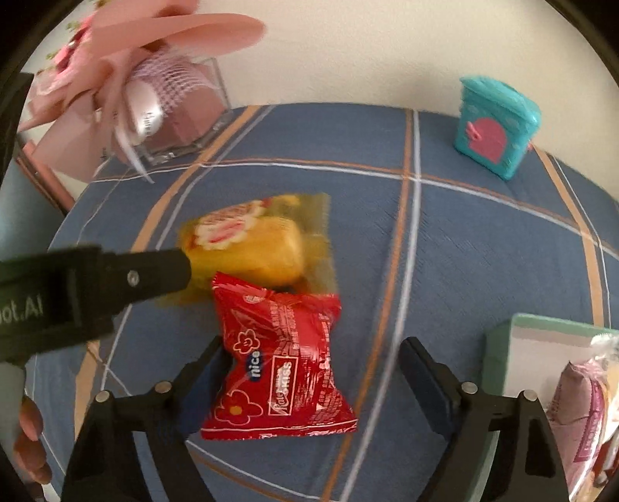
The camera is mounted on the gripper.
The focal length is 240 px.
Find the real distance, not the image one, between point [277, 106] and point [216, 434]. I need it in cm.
Best guess: 37.5 cm.
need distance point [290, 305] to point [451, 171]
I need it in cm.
It's about 18.6 cm.
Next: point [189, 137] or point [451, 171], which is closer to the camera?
Pretty sure it's point [451, 171].
